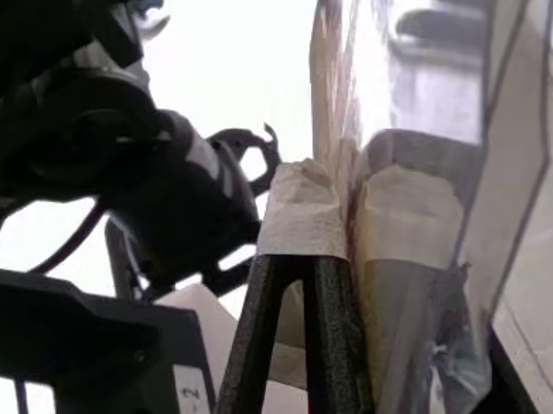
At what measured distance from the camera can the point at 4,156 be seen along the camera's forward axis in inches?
20.25

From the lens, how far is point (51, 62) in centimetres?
49.9

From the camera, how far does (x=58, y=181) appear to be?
53.6 cm

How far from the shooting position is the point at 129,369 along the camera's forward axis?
0.908ft

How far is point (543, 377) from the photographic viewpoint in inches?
58.33

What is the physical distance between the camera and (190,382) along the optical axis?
0.894 ft

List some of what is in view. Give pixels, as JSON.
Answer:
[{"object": "sleeve", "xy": [423, 4]}]

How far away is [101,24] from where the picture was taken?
47.5 cm

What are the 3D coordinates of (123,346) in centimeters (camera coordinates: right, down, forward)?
(-4.6, 4.3, 28.2)

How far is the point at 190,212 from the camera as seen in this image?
1.906 ft
